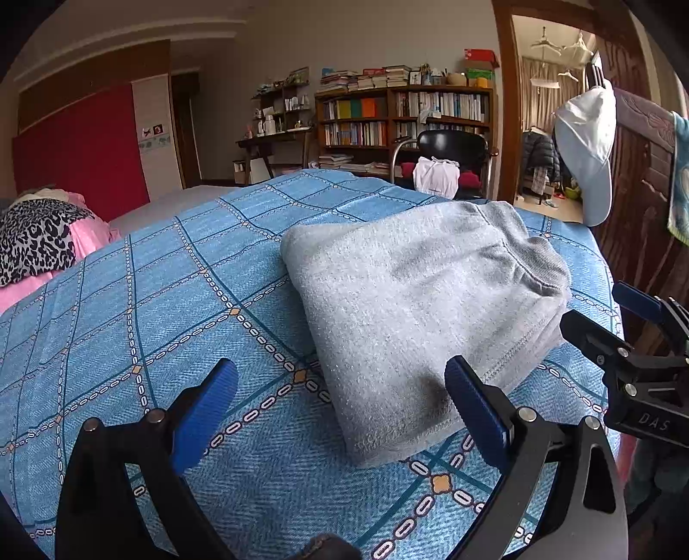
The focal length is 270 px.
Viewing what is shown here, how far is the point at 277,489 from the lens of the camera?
0.111m

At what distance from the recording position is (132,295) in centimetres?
30.9

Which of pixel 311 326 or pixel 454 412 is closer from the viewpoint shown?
pixel 454 412

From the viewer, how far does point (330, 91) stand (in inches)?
78.67

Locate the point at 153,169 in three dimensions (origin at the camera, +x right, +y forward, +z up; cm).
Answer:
(-254.0, 266.3, 153.8)

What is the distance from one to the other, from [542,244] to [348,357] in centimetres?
22.1

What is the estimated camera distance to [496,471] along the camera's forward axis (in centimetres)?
10.2

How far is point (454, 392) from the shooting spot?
97 mm

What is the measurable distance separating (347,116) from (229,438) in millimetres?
2597

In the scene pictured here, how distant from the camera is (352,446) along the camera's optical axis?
0.348 feet

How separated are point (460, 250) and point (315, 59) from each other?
3.050 m

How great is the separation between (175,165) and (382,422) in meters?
4.158

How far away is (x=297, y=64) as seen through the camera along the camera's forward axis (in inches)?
88.54

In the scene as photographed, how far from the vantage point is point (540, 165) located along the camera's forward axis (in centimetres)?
243.2

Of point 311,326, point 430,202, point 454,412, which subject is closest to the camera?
point 454,412

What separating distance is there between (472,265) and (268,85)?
354.5 cm

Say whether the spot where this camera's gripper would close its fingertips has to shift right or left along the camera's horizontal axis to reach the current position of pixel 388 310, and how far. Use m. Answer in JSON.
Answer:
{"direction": "right", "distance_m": 0.029}

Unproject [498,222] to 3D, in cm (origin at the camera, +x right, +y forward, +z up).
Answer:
(16.7, 24.2, 6.4)

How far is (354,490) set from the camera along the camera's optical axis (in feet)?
0.354

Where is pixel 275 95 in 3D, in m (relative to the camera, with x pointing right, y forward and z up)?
(-0.827, 2.624, 2.338)

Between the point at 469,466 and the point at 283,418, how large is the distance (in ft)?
0.398

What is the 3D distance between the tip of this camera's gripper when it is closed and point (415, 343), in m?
0.042

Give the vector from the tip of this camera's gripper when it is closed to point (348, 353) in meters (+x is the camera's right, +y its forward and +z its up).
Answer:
(0.004, 0.006, -0.003)

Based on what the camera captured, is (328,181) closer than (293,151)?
Yes

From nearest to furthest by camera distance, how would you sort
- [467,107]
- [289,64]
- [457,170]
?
1. [457,170]
2. [467,107]
3. [289,64]

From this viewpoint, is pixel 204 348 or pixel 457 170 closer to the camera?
pixel 204 348

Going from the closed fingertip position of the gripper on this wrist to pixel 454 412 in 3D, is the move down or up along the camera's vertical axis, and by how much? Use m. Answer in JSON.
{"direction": "down", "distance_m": 0.027}
